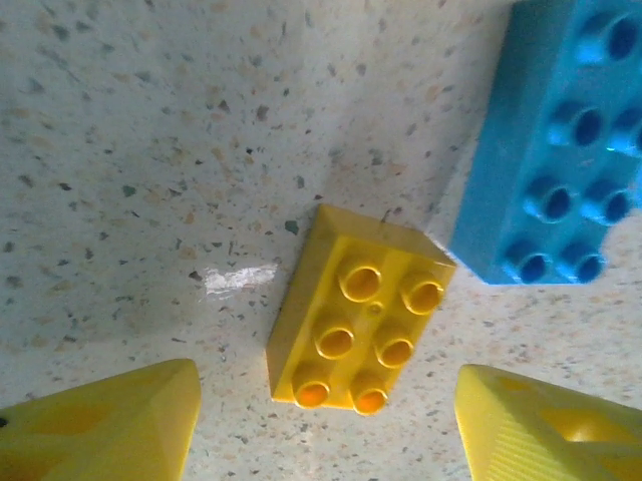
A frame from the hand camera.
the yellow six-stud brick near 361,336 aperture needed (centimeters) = 4
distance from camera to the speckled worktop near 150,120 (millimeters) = 83
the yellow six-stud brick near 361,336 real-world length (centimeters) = 5
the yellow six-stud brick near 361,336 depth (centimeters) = 10
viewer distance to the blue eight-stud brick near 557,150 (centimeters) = 8
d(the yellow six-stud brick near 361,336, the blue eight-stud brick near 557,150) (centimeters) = 6
